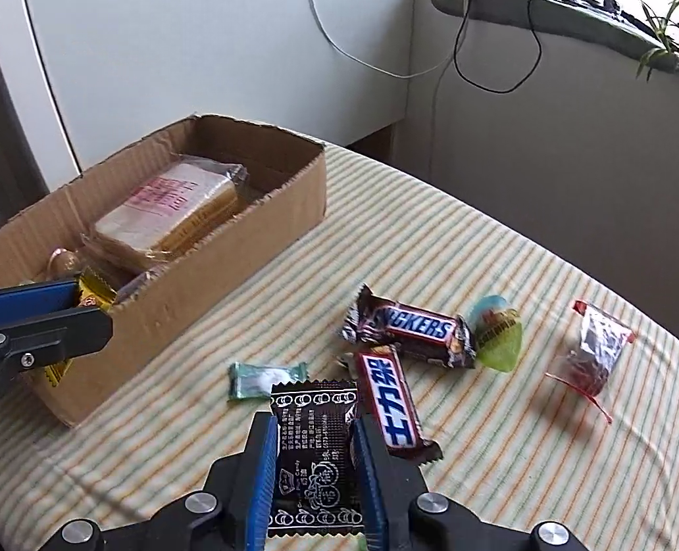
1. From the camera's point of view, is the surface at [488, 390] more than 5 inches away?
yes
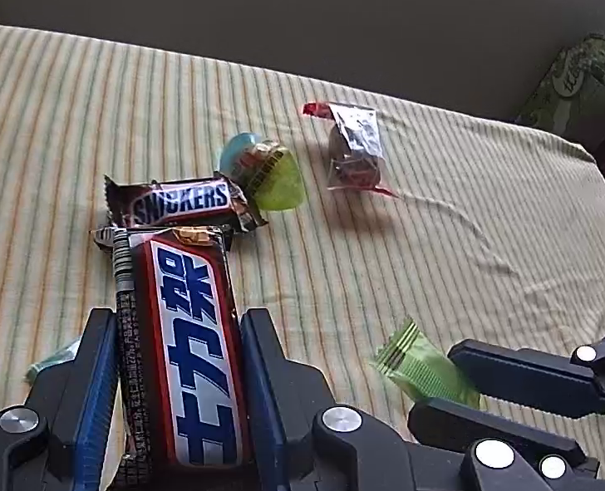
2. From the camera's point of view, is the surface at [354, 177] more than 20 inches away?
no
